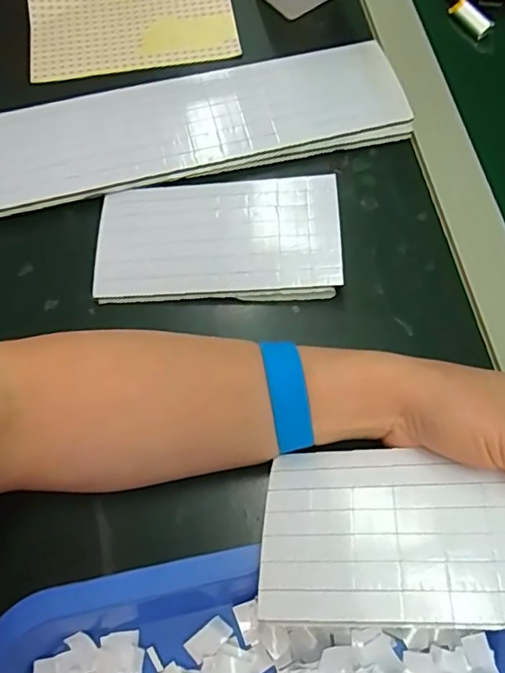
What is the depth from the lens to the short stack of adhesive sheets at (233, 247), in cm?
37.6
